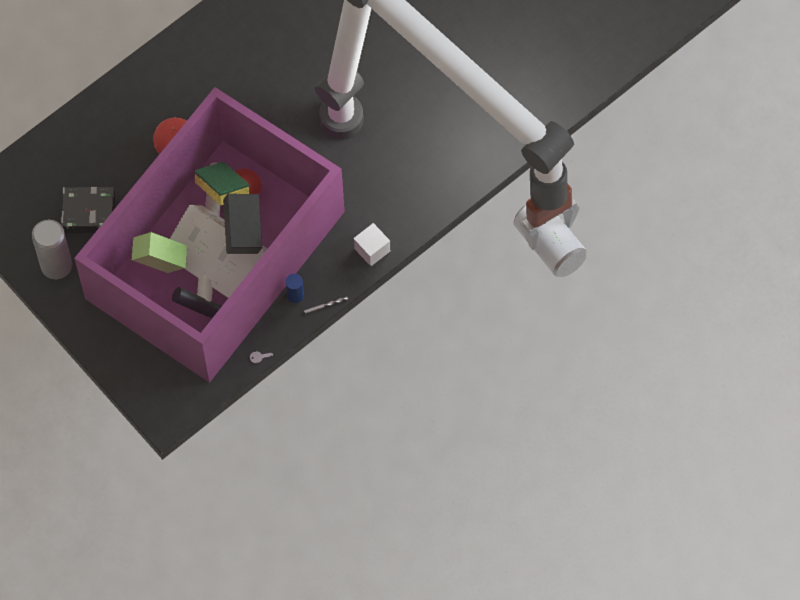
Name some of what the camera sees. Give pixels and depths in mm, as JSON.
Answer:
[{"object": "can", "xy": [52, 249], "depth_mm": 5311}, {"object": "cylinder", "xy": [294, 288], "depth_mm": 5350}]

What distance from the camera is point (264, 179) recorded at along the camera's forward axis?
549.1cm

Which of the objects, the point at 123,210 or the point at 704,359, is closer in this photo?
the point at 123,210

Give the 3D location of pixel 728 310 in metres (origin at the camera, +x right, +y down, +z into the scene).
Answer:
(0.643, 0.021, 6.341)

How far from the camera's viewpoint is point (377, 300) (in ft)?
20.864

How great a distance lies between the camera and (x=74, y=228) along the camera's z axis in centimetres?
544.2

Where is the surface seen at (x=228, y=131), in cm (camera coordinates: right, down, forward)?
(-29.0, -28.4, 546.5)

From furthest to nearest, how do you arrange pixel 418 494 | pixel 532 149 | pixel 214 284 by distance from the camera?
pixel 418 494 → pixel 214 284 → pixel 532 149

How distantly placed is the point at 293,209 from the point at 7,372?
106.7 cm

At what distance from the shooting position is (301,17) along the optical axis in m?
5.614

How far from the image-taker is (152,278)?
17.791ft

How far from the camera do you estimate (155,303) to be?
5.223 metres

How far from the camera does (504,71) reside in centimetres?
556.8

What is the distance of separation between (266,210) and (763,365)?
1.276 m

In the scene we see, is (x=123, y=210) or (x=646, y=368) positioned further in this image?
(x=646, y=368)

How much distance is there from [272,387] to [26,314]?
0.510 m

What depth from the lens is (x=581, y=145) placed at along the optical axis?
6.485 m

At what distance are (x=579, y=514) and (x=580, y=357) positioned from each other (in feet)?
1.060
